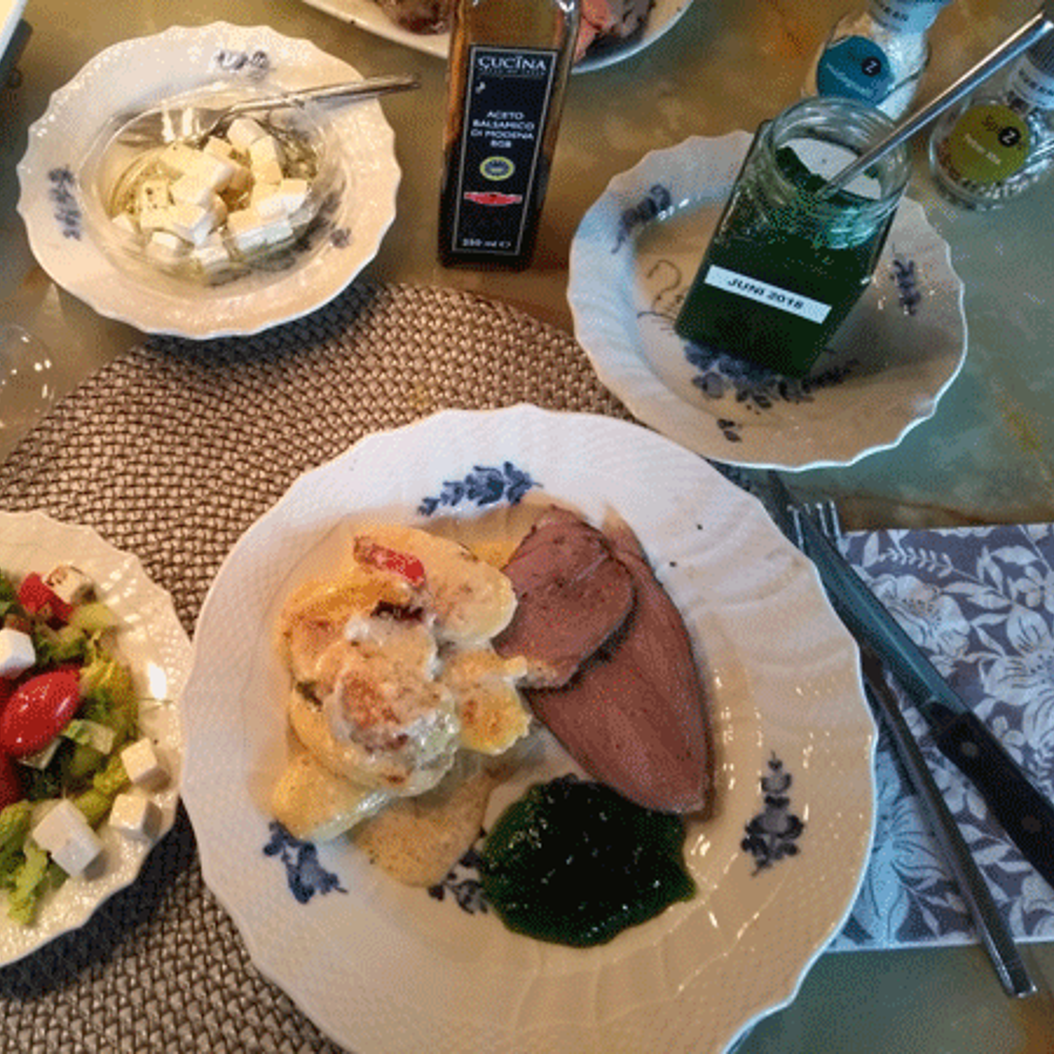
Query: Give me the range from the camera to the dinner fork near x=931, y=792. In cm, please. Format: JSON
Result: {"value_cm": 47.2}
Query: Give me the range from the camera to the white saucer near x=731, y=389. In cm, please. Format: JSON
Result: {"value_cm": 54.1}
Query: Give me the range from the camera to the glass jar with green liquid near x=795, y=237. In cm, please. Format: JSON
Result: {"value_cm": 48.4}
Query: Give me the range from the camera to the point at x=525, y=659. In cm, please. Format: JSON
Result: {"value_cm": 46.5}
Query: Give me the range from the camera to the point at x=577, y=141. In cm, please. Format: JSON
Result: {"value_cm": 60.9}
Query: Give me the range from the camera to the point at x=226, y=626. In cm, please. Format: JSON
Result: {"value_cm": 46.5}
